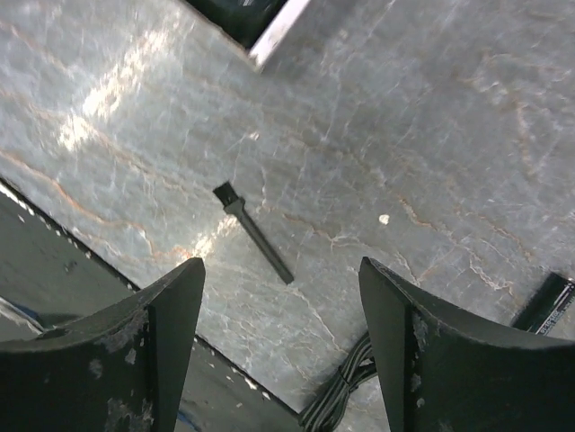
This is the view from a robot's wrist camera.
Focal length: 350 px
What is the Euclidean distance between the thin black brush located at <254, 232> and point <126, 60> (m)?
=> The Euclidean distance from the thin black brush located at <254, 232> to point <126, 60> measures 0.120 m.
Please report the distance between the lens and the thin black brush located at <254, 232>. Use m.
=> From the viewpoint of this photo, the thin black brush located at <254, 232> is 0.223 m away.
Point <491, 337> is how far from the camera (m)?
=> Point <491, 337> is at a depth of 0.068 m.
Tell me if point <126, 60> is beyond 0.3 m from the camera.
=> nope
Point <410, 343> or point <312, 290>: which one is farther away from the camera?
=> Checking point <410, 343> against point <312, 290>, the farther from the camera turns out to be point <312, 290>.
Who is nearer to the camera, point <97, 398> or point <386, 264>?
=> For point <97, 398> versus point <386, 264>, closer to the camera is point <97, 398>.
